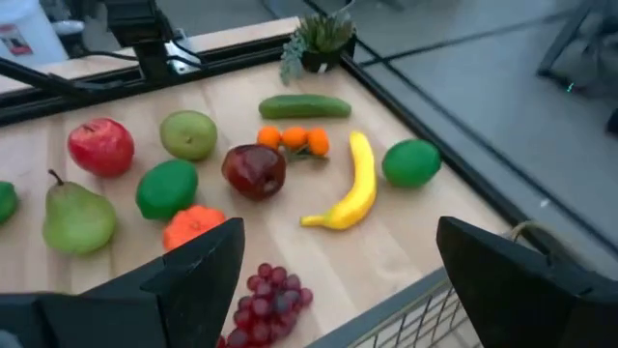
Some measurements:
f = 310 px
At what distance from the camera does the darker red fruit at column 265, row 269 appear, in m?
0.349 metres.
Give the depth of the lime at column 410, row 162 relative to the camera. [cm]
42.6 centimetres.
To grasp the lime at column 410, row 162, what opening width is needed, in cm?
7.9 centimetres.
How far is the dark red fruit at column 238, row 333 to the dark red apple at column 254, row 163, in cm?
19.6 centimetres.
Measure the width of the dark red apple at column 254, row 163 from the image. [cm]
8.3 centimetres.
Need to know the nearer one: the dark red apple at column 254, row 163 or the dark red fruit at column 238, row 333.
The dark red fruit.
